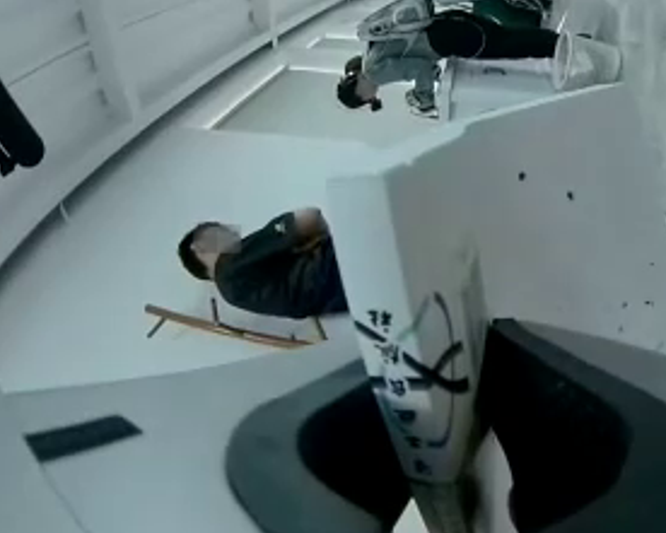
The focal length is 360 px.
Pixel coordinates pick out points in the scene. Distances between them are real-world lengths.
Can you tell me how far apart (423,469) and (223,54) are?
4.121 m

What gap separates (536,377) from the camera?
0.259ft

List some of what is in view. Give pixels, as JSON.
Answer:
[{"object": "cover", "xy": [520, 218]}]

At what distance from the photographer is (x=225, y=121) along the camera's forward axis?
3075mm

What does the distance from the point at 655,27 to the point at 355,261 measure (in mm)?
1507

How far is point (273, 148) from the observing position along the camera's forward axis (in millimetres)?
2497

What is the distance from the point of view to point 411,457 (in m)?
0.091

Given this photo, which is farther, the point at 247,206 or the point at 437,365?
the point at 247,206

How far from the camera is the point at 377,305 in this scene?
0.242 feet

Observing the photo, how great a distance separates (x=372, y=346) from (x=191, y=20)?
3.743m

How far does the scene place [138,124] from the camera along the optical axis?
259.6cm

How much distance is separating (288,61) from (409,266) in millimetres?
4238

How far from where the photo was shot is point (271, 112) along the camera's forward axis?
3.152 meters

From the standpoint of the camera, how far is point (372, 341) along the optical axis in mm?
78

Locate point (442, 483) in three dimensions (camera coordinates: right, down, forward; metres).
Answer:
(0.023, 0.055, 0.089)

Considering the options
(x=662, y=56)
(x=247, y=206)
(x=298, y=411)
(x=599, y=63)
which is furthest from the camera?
(x=247, y=206)

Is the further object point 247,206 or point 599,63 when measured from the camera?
point 247,206

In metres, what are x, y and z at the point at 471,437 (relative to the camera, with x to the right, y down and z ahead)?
(0.033, 0.047, 0.095)
